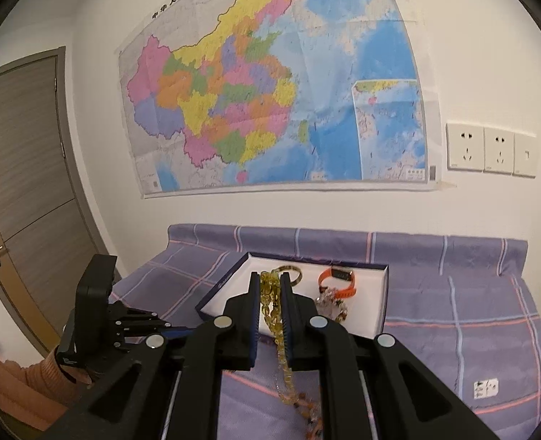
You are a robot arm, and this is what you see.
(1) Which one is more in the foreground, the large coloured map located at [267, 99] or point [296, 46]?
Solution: Point [296, 46]
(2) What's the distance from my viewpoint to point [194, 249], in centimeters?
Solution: 61.3 centimeters
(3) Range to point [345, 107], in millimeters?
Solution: 359 millimeters
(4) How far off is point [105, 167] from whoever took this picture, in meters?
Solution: 0.903 meters
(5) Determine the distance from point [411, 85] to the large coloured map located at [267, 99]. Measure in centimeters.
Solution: 29.4 centimeters
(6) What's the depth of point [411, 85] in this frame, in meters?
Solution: 0.281 meters
